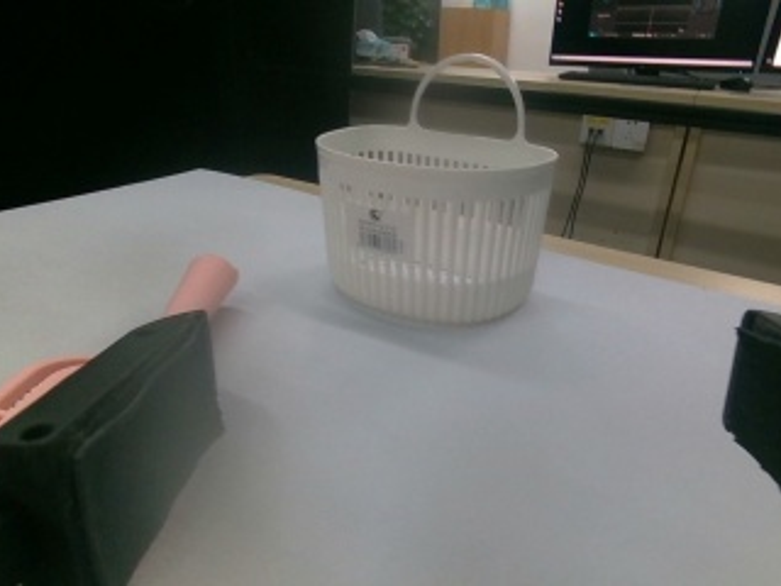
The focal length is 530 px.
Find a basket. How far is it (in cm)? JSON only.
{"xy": [435, 196], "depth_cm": 29.3}
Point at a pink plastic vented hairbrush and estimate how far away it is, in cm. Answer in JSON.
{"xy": [211, 274], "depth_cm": 31.6}
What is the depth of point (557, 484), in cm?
21.8
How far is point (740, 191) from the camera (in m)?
1.305
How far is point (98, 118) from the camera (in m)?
1.370
